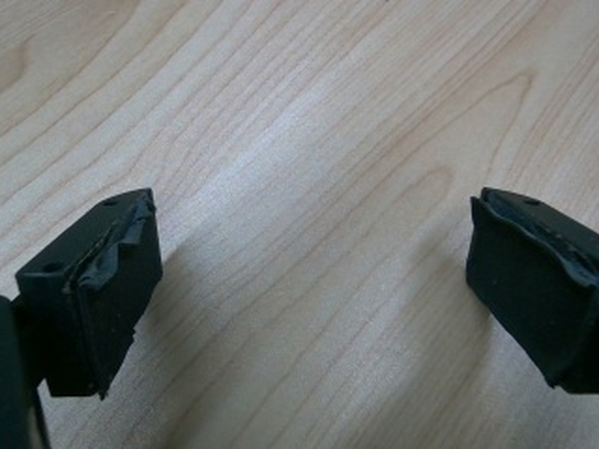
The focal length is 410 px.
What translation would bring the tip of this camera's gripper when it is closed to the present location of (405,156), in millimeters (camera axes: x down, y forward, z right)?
(-22, 5, 24)

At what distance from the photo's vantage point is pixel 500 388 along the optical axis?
0.09 metres

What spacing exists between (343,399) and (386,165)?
0.06m

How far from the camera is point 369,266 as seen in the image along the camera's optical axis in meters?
0.10

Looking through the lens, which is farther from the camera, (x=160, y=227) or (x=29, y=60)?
(x=29, y=60)

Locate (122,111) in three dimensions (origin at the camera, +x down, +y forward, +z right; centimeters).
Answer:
(-3.4, 12.1, -5.4)

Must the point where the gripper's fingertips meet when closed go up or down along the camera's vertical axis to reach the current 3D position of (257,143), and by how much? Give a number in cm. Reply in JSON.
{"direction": "up", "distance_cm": 2.6}

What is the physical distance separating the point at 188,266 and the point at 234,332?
21 millimetres

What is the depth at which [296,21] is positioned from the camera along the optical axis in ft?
0.46

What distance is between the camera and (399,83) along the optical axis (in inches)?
5.06

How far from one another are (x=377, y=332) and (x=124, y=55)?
0.380 ft

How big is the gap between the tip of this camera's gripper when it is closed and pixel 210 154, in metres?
0.04

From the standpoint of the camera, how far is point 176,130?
119 mm

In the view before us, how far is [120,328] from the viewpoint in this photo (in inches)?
2.79

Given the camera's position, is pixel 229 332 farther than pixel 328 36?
No

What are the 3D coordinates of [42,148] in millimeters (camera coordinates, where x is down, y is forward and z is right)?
(-22, 114, -75)

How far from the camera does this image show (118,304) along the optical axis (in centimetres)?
7.0

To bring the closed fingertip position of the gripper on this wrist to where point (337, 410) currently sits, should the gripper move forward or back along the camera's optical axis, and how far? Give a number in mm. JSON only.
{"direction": "back", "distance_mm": 23}

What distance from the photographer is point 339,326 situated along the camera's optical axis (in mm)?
97

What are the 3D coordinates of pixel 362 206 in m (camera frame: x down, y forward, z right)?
(-0.005, 0.110, 0.017)

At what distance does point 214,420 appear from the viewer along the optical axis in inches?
3.44

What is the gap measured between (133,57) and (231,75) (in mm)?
33

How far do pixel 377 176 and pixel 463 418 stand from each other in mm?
62

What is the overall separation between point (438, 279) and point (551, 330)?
34 millimetres
